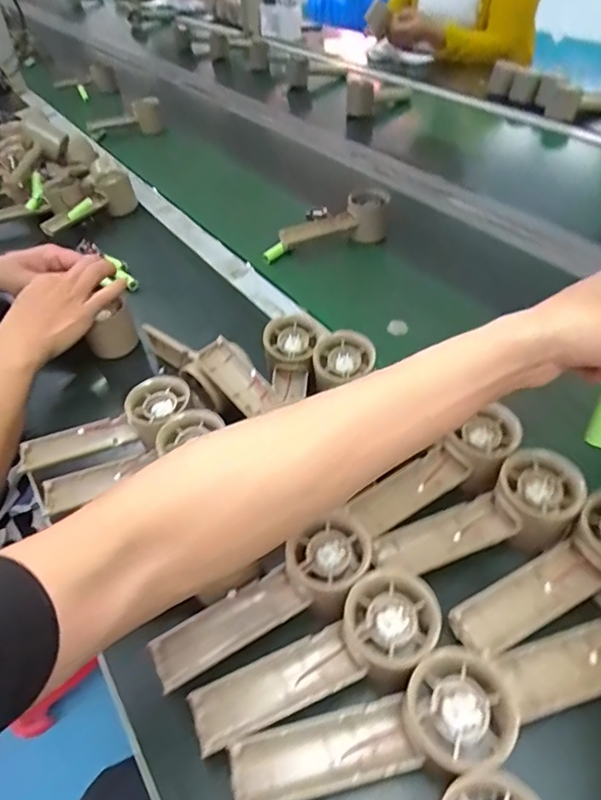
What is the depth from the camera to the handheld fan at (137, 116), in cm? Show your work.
Edges: (86, 127), (162, 114)
Actual size across the view ≈ 16.5 cm
Size in the image = √((162 − 86)² + (127 − 114)²) = 77 px
Focal length ≈ 500 px
Distance = focal length × actual size / size in the image = 500 × 16.5 / 77 = 107.1 cm
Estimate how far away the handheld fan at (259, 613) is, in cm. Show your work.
Edges: (157, 673), (369, 535)
Actual size across the view ≈ 16.8 cm
Size in the image = √((369 − 157)² + (673 − 535)²) = 253 px
Distance = focal length × actual size / size in the image = 500 × 16.8 / 253 = 33.2 cm
